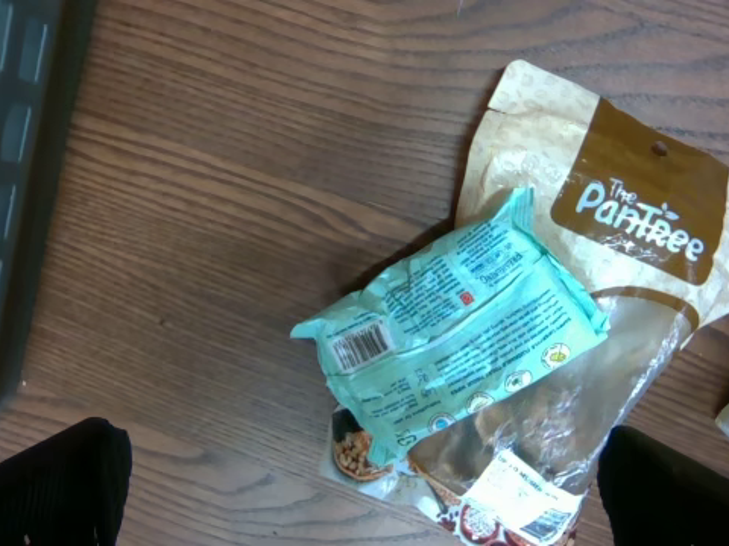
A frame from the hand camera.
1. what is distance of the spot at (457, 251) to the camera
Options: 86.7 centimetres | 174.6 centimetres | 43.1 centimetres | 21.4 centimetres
21.4 centimetres
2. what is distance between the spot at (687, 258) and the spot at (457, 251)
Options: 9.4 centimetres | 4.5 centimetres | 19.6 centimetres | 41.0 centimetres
9.4 centimetres
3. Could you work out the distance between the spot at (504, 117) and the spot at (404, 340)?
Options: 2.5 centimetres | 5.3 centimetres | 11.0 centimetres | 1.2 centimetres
11.0 centimetres
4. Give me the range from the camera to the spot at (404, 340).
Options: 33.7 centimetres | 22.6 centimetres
22.6 centimetres
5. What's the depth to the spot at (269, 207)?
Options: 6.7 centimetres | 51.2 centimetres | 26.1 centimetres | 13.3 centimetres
26.1 centimetres
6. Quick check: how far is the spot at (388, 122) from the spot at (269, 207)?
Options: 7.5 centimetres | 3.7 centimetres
7.5 centimetres
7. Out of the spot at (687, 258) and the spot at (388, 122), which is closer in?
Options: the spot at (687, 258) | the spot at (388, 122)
the spot at (687, 258)
